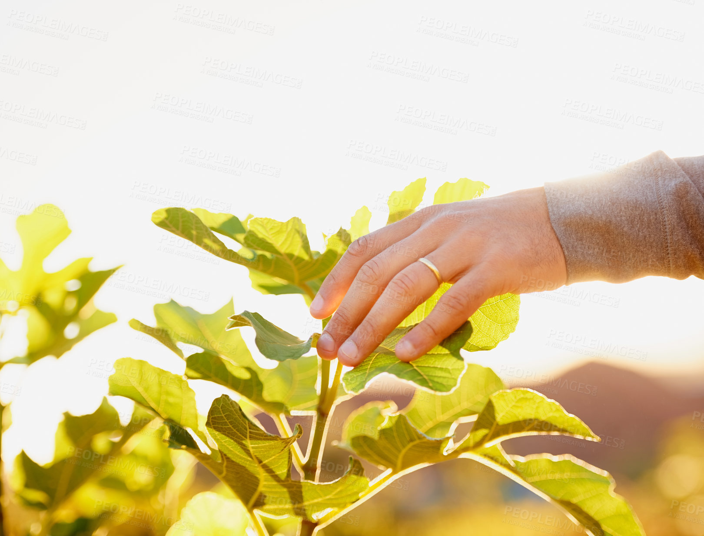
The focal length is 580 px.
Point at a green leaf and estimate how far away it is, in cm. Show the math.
Location: (260, 245)
Edges: (151, 218), (334, 263)
Size in the image = sqrt((334 - 151)^2 + (263 - 218)^2) = 188 px
Physical size ≈ 13.0 cm
Depth = focal length * physical size / size in the image = 580 * 13.0 / 188 = 40.1 cm
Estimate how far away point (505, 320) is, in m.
0.370
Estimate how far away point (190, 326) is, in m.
0.402
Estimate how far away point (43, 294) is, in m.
0.462
